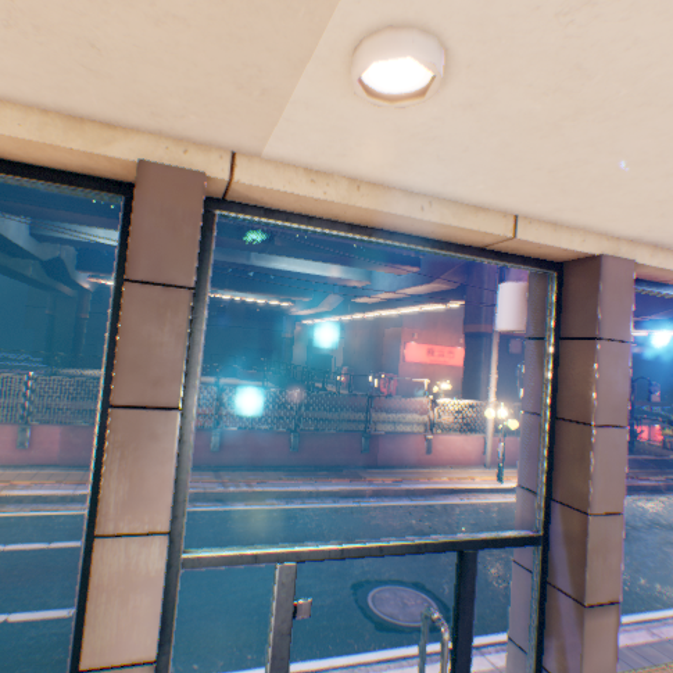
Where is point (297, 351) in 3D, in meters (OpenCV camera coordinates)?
(-4.19, 1.52, 46.51)

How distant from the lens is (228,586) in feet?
22.2

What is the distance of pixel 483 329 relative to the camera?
58.1ft

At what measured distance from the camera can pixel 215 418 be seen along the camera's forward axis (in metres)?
12.3

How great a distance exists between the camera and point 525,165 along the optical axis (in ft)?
6.95

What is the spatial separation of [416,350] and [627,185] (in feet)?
112

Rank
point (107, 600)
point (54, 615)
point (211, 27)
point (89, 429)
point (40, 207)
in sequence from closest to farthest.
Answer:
point (211, 27)
point (107, 600)
point (54, 615)
point (89, 429)
point (40, 207)

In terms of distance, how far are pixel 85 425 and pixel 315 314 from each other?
2968 centimetres

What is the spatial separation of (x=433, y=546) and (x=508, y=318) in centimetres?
193

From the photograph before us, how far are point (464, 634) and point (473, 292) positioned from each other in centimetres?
1651

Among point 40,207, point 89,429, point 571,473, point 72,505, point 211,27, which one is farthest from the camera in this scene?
point 40,207

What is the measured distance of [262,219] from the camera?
8.20 feet

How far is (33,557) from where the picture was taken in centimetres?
699

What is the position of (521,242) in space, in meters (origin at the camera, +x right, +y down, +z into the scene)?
(1.17, -0.61, 2.88)

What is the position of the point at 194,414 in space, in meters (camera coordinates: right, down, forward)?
(-0.77, 0.41, 2.36)

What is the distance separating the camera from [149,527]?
200 centimetres

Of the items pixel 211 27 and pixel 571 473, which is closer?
pixel 211 27

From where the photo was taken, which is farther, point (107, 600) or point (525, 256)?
point (525, 256)

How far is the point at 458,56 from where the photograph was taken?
4.55 feet

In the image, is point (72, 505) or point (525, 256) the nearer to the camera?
point (525, 256)

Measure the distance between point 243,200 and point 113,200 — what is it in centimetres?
69

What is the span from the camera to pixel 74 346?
39293 millimetres

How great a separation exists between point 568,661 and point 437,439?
1227cm
